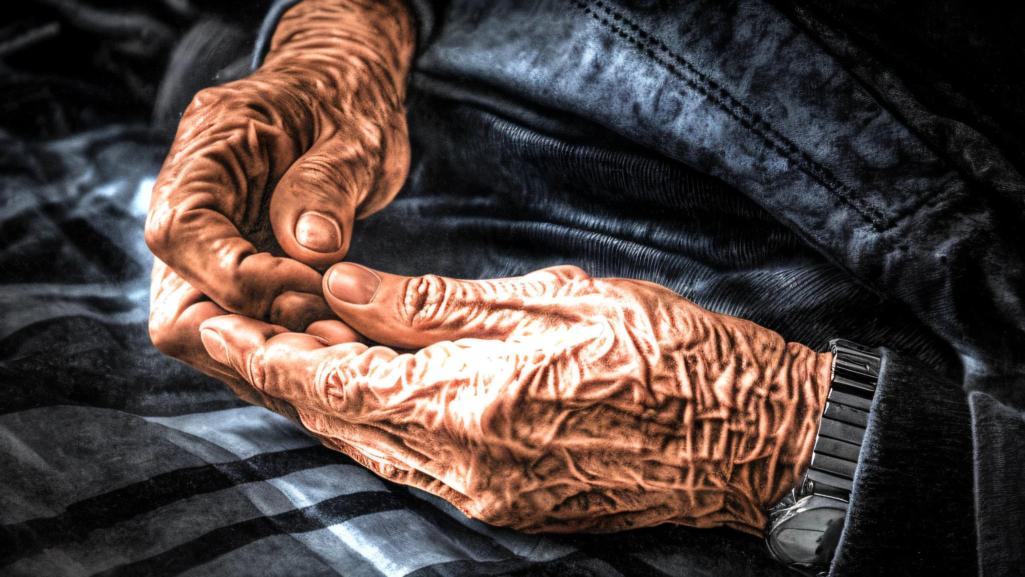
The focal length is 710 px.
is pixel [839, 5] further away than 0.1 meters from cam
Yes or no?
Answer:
yes
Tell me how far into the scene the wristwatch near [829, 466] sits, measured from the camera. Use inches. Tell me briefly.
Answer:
The camera is separated from the wristwatch near [829, 466] by 7.5 inches.
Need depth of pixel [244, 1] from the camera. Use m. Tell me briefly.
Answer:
Pixel [244, 1] sits 0.267 meters from the camera.
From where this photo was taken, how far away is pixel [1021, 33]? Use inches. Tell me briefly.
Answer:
Along the camera's viewing axis, pixel [1021, 33] is 7.6 inches out.
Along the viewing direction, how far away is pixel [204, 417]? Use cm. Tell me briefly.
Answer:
Along the camera's viewing axis, pixel [204, 417] is 22.5 centimeters out.
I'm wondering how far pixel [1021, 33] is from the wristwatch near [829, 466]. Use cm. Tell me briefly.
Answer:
The real-world distance between the wristwatch near [829, 466] and pixel [1021, 33] is approximately 12.8 centimeters.
